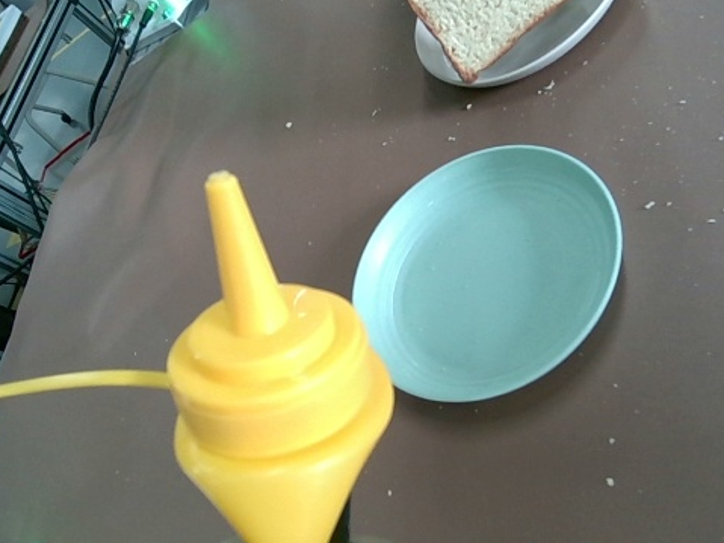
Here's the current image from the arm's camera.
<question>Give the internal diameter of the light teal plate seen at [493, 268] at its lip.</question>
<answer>18.5cm</answer>
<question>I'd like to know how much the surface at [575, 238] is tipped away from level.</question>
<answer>15°</answer>
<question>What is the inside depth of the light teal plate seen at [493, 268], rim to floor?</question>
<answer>2.2cm</answer>
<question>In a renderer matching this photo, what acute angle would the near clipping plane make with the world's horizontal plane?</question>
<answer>46°</answer>
